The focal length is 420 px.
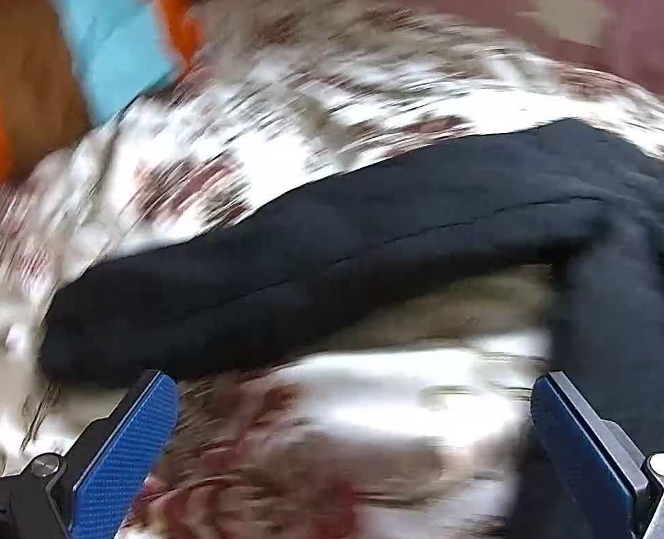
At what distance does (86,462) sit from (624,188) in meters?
0.424

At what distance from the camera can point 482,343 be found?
0.703 feet

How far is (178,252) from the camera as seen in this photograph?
0.277 meters

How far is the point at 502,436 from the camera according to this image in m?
0.170

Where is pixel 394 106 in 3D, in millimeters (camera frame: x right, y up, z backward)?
(86, 229, -563)

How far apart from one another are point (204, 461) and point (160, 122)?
47.7 centimetres

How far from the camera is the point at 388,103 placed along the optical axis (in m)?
0.578

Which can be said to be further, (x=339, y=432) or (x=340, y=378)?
(x=340, y=378)

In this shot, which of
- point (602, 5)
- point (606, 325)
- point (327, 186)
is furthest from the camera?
point (602, 5)

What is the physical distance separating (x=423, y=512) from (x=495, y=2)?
125.5cm

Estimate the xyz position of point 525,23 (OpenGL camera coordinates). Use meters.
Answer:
(0.541, 0.695, -0.965)

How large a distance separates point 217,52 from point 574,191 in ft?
2.427

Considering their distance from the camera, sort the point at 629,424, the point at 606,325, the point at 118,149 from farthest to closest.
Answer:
the point at 118,149 → the point at 606,325 → the point at 629,424

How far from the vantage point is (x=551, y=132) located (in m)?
0.376

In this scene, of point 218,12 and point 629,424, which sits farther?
point 218,12

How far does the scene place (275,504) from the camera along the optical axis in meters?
0.174

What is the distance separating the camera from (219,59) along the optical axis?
0.722m

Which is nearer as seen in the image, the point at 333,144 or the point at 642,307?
the point at 642,307

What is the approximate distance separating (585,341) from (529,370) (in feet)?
0.111

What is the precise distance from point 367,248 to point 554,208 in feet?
0.409

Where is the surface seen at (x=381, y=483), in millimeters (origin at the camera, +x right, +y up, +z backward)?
(20, -92, -166)

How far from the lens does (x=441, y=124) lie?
477 mm

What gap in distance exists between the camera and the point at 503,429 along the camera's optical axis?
0.172 metres
